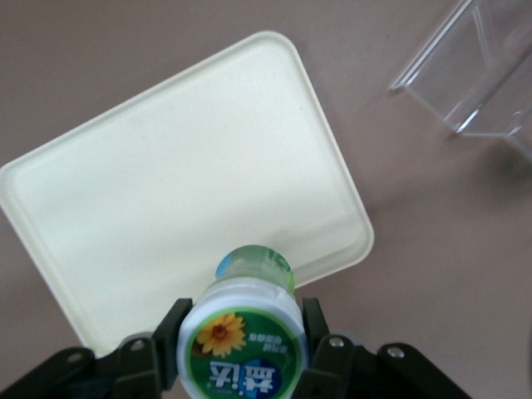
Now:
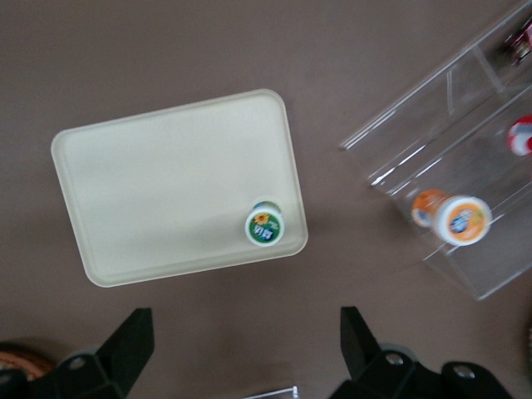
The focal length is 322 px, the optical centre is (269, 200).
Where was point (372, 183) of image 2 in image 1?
[455, 128]
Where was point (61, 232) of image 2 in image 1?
[40, 299]
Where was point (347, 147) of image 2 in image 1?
[403, 86]
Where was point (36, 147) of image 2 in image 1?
out of view
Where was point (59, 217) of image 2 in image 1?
[33, 280]
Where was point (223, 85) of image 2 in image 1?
[200, 43]
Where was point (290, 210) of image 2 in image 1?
[339, 199]
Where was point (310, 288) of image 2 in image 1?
[393, 303]
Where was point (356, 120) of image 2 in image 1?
[407, 42]
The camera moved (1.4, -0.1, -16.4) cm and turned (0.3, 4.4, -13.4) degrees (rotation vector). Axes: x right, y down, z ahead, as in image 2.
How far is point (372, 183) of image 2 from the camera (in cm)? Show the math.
Match in image 1: (455, 128)
Lens distortion: small
Without the rotation = (455, 128) rotated by (-0.3, -4.4, 13.4) degrees = (434, 173)
Disparity in x = 434 − 372 = 62 px
Pixels from centre = 434 − 269 = 165 px
Depth = (focal length × move right − pixels from centre × move ahead) / disparity = (322 × 1.4 − 165 × (-16.4)) / 62 = (450.8 − (-2706)) / 62 = 3156.8 / 62 = 50.9 cm
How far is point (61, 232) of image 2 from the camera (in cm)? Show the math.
Match in image 1: (40, 299)
Lens distortion: small
Without the rotation = (40, 299) rotated by (-0.3, -4.4, 13.4) degrees = (-18, 245)
Disparity in x = -18 − 61 = -79 px
Pixels from centre = -18 − 269 = -287 px
Depth = (focal length × move right − pixels from centre × move ahead) / disparity = (322 × 1.4 − (-287) × (-16.4)) / (-79) = (450.8 − 4706.8) / (-79) = -4256 / (-79) = 53.9 cm
